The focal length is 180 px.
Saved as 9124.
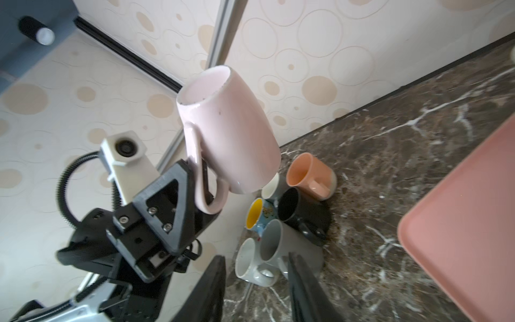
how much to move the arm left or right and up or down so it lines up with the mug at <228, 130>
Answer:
left by 2.1 cm; up by 4.2 cm
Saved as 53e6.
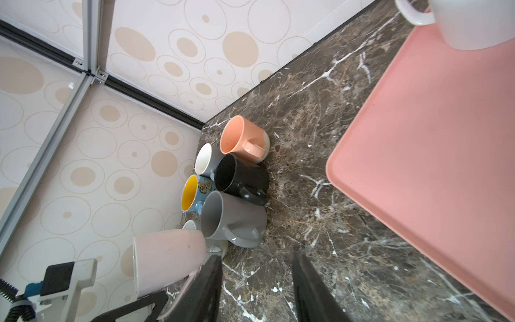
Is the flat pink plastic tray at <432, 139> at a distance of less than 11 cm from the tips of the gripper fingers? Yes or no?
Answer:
no
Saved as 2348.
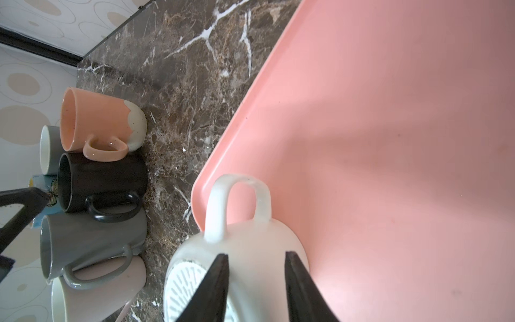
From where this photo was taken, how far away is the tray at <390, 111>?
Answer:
approximately 12.7 cm
